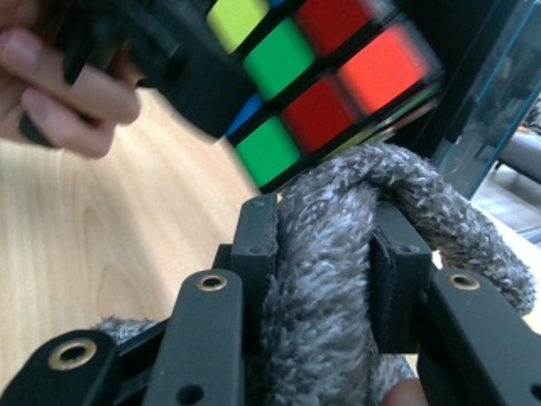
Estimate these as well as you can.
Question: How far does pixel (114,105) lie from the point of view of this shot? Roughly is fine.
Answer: 18cm

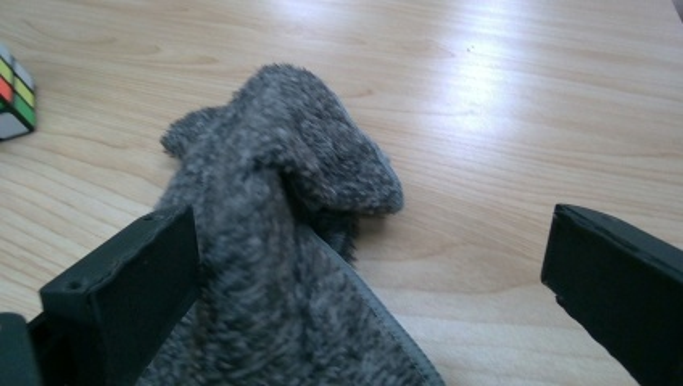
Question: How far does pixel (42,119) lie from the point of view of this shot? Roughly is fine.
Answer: 22cm

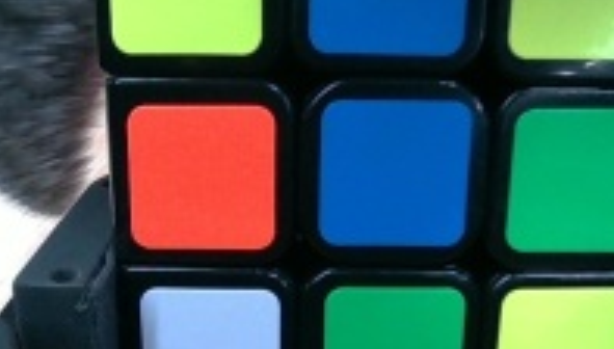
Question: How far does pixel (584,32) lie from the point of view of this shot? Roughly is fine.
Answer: 7cm

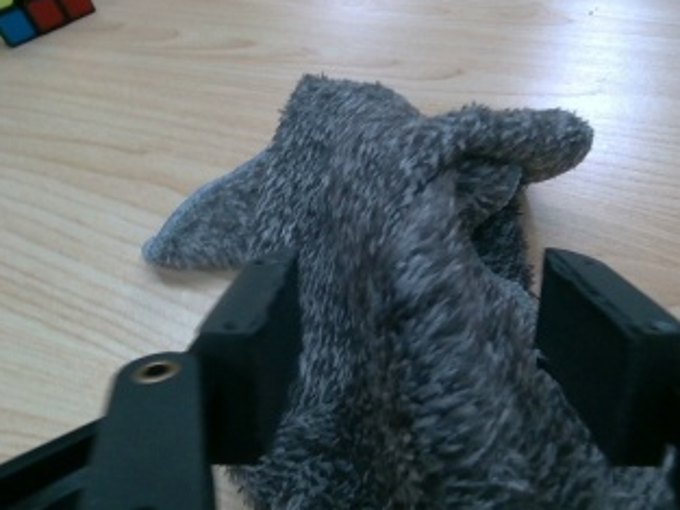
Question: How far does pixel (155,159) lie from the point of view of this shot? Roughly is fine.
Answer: 21cm

